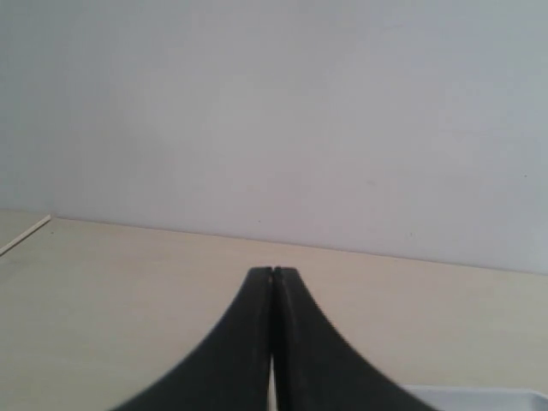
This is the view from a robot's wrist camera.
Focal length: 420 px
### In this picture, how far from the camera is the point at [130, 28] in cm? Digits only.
60.4

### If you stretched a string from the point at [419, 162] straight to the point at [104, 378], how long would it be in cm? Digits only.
51.7

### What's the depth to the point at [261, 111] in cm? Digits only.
64.1

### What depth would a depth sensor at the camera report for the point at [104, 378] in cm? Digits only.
41.9

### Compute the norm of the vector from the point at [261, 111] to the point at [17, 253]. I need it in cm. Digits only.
41.8

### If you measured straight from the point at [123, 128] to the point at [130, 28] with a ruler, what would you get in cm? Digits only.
14.9

